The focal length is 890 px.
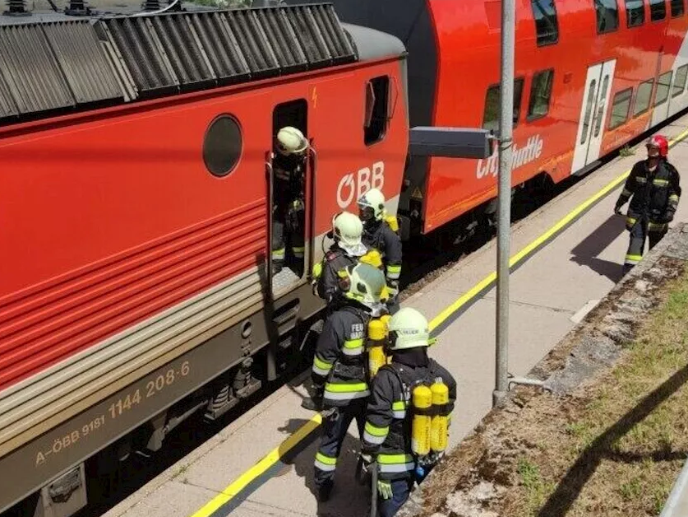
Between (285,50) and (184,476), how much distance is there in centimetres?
347

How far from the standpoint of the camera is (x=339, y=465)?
691 centimetres

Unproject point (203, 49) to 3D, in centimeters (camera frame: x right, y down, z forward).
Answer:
(-101, -150, 637)

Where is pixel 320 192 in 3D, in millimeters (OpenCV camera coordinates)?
(-204, -588, 7885)

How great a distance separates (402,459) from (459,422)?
7.07 feet

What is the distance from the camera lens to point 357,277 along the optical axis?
613 cm

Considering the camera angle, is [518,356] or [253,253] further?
[518,356]

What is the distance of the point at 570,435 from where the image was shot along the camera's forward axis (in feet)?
19.5

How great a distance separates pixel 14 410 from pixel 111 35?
7.98 ft

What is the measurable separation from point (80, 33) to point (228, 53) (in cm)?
132

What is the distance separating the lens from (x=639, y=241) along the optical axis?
34.0 ft

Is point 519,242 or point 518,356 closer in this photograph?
point 518,356

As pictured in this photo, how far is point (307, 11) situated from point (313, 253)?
2084 mm

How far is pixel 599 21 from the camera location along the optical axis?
13547mm

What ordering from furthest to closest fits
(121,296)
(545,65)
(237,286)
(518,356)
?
1. (545,65)
2. (518,356)
3. (237,286)
4. (121,296)

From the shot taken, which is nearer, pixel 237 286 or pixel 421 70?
pixel 237 286

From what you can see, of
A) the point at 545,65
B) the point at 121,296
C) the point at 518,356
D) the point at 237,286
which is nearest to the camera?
the point at 121,296

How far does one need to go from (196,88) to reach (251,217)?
3.99 feet

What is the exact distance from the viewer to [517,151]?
12.0 m

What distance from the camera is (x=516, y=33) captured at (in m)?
11.0

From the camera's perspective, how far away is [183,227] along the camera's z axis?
6.24 meters

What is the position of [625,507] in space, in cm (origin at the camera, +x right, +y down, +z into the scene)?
(159, 140, 501)

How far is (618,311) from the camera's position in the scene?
807cm
